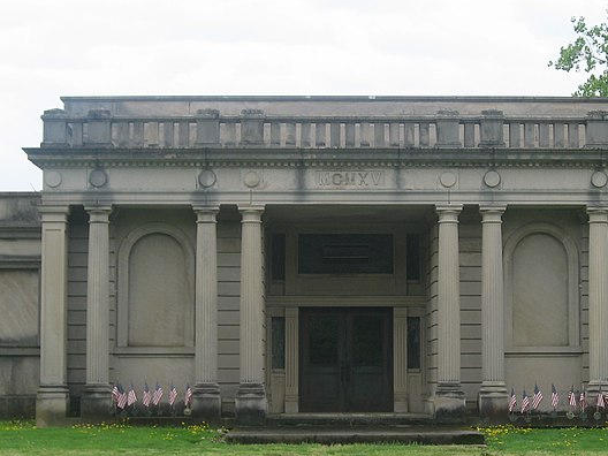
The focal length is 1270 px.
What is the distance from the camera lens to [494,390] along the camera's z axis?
29174mm

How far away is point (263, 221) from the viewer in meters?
31.1

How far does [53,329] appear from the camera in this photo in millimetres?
29570

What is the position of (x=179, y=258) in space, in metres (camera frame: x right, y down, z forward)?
(-3.02, 0.74, 30.86)

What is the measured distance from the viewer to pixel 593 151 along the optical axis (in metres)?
29.2

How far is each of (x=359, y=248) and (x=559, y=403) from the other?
6.59 metres

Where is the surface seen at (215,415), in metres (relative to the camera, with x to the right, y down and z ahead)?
(-2.01, 4.26, 29.00)

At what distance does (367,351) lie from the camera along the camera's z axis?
3312 centimetres

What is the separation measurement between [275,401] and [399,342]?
352 cm

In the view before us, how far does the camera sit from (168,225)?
1212 inches

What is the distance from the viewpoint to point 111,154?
1160 inches

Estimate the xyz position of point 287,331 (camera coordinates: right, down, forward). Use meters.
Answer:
(-0.43, 2.67, 32.89)

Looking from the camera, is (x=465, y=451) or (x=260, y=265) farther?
(x=260, y=265)

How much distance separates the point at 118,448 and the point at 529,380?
10956 mm

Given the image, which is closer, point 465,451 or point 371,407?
point 465,451

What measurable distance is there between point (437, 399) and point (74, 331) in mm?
8735

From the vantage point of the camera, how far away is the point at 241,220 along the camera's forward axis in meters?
30.6

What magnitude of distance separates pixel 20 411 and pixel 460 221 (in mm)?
11834

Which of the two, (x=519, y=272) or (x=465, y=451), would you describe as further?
(x=519, y=272)

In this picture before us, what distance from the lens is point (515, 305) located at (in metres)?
30.6

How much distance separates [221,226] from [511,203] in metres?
7.07
